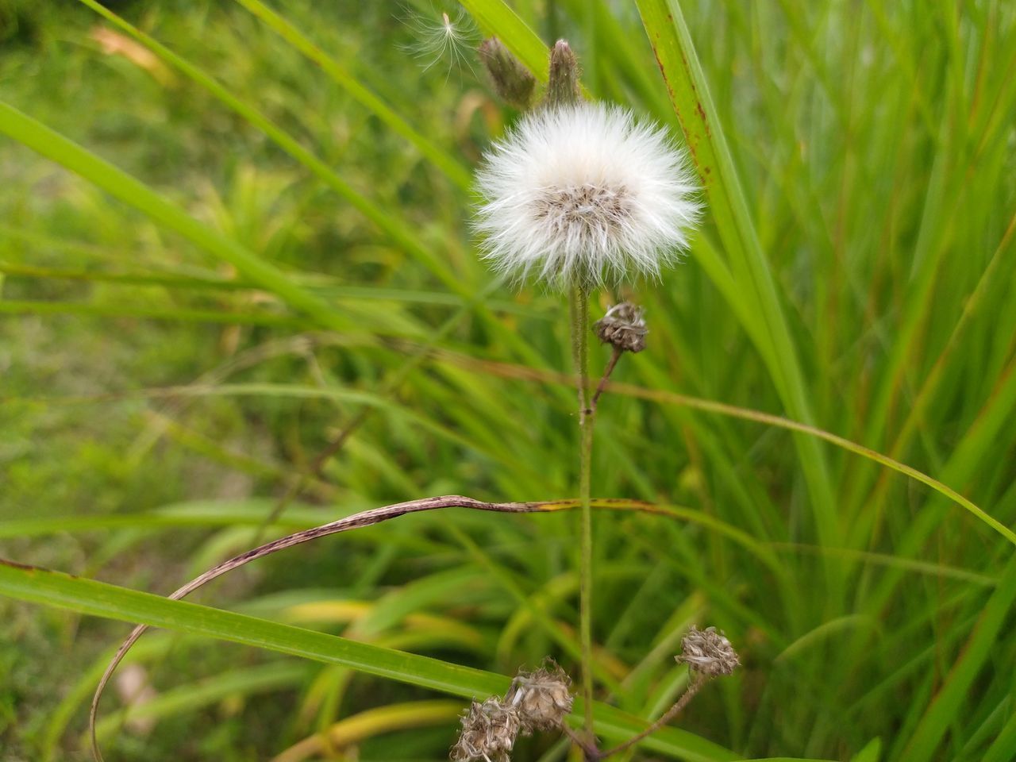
[INFO] the slender stem near (583, 494) length estimate (centimetres): 6
